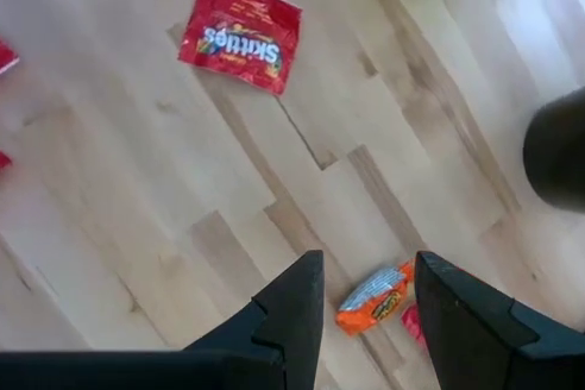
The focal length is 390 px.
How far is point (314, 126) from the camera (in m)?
0.32
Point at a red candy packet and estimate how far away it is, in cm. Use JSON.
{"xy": [243, 29], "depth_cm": 29.8}
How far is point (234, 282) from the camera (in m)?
0.31
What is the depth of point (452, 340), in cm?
8.0
